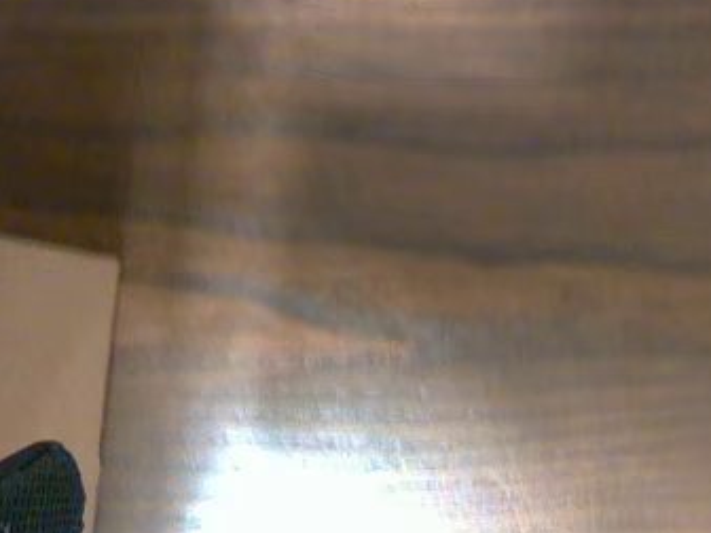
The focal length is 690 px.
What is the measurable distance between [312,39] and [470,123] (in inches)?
1.72

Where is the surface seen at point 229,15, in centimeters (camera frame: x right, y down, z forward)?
(-3.0, -6.1, 16.7)

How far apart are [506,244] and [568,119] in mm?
33

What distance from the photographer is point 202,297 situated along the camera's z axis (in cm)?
16.4

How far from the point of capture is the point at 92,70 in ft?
0.556

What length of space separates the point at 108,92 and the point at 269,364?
0.252 ft

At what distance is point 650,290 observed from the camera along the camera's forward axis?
15.6 centimetres

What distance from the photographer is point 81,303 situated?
15.9 centimetres

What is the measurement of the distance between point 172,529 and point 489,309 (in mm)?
89

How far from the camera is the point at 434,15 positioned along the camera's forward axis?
0.536 ft

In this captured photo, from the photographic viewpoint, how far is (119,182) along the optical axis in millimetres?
167

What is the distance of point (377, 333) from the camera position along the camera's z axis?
0.160 metres

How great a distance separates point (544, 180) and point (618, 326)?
38mm

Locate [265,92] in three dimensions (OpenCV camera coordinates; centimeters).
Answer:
(-2.1, -4.2, 16.6)

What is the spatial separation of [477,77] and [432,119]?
0.015 metres

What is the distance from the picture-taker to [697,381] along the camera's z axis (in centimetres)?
15.4

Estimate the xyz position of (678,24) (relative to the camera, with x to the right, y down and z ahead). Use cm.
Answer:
(7.8, -5.8, 15.8)

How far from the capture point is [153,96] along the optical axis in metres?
0.168
